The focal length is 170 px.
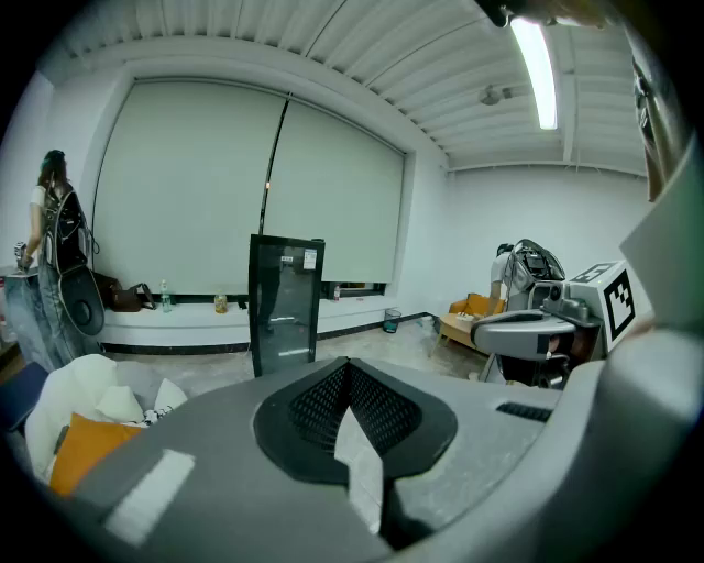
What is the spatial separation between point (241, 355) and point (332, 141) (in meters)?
2.347

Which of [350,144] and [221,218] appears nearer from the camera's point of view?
[221,218]

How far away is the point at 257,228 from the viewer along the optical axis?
134.7cm

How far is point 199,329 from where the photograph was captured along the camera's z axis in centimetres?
104.4

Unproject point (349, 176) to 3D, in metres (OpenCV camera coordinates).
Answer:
(-0.006, -1.160, 1.726)

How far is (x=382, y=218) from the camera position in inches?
82.06

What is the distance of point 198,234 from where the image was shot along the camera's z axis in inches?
42.32

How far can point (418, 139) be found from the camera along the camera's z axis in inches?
72.85

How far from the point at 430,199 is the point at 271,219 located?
2269mm

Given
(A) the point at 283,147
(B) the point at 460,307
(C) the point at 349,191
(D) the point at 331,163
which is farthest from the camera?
(B) the point at 460,307

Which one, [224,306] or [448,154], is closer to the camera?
[224,306]

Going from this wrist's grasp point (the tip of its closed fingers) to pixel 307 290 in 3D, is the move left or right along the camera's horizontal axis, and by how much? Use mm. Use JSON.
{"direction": "left", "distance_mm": 238}

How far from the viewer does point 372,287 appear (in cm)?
261.6

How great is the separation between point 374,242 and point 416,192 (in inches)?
37.71

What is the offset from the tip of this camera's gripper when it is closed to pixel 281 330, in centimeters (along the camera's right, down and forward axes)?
(-38.7, 23.7, 74.5)

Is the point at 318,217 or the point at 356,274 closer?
the point at 318,217

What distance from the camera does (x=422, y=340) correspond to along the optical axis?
1.981 metres

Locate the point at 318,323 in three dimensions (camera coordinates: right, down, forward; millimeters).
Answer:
(-327, 481, 1681)

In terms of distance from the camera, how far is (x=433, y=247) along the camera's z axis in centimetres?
253.3

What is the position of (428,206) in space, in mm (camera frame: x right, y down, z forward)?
(1200, -1097, 2286)

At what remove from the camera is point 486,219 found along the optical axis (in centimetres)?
207.7

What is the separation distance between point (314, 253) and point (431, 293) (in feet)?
8.316

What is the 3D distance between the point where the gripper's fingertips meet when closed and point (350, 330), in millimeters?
1923

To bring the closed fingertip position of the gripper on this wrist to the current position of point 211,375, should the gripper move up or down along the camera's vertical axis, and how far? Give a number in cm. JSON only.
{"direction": "down", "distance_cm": 68.6}

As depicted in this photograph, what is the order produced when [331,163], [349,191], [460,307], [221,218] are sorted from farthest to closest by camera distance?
[460,307] > [349,191] > [331,163] > [221,218]

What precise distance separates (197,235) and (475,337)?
67.88 inches

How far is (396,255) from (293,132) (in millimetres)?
1948
